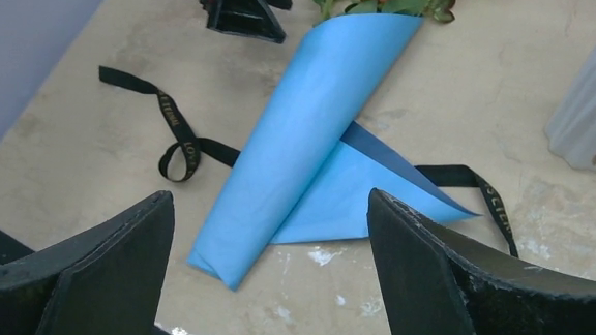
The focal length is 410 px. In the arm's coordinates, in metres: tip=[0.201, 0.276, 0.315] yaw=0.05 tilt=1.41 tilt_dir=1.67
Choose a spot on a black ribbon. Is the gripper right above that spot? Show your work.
Black ribbon: at (443, 175)
Spot straight below the gripper: (361, 315)
Error right in the image ≈ 0.102 m
Error up in the image ≈ 0.133 m
Image right, in the arm's axes = (cos(yaw), sin(yaw)) = (cos(0.05), sin(0.05)) = (0.999, 0.050)
Image up, in the arm's axes = (-sin(yaw), cos(yaw)) = (-0.050, 0.999)
Move = error right · image right + error up · image up = 0.102 · (0.999, 0.050) + 0.133 · (-0.050, 0.999) = (0.095, 0.138) m
New position = tip + move = (0.201, 0.276) + (0.095, 0.138) = (0.296, 0.414) m
Distance to move = √(0.095² + 0.138²) = 0.168 m
Lined up (within 0.02 m)? 0.168 ≥ 0.02, so no
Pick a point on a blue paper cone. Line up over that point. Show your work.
Blue paper cone: at (300, 182)
Spot straight below the gripper: (361, 315)
Error right in the image ≈ -0.047 m
Error up in the image ≈ 0.134 m
Image right, in the arm's axes = (cos(yaw), sin(yaw)) = (cos(0.05), sin(0.05)) = (0.999, 0.050)
Image up, in the arm's axes = (-sin(yaw), cos(yaw)) = (-0.050, 0.999)
Move = error right · image right + error up · image up = -0.047 · (0.999, 0.050) + 0.134 · (-0.050, 0.999) = (-0.054, 0.132) m
New position = tip + move = (0.201, 0.276) + (-0.054, 0.132) = (0.147, 0.408) m
Distance to move = √((-0.054)² + 0.132²) = 0.143 m
Lined up already (within 0.02 m)? 0.143 ≥ 0.02, so no
